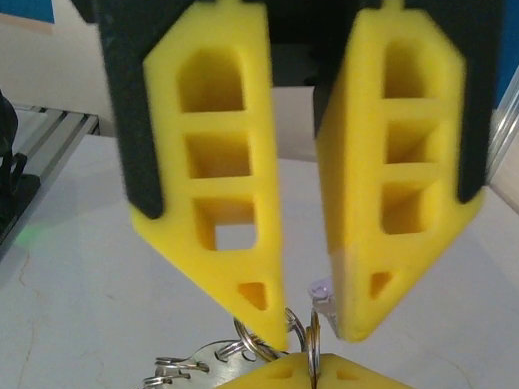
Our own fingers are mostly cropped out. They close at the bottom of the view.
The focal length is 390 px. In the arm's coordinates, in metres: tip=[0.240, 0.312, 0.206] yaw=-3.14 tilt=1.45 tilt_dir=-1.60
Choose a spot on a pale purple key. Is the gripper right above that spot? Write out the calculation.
Pale purple key: pixel (321, 294)
Where the gripper would land: (315, 373)
Offset right in the picture ≈ 0.053 m
Offset up in the picture ≈ 0.234 m
Picture right, in the arm's axes = (cos(yaw), sin(yaw)) = (cos(-3.14), sin(-3.14)) = (-1.000, -0.002)
Picture up, in the arm's axes = (-sin(yaw), cos(yaw)) = (0.002, -1.000)
Move = offset right × picture right + offset up × picture up = 0.053 × (-1.000, -0.002) + 0.234 × (0.002, -1.000) = (-0.053, -0.234) m
New position = tip + move = (0.240, 0.312) + (-0.053, -0.234) = (0.187, 0.078) m
Length of the move = √((-0.053)² + (-0.234)²) = 0.240 m
Lined up (within 0.02 m)? 0.240 ≥ 0.02, so no
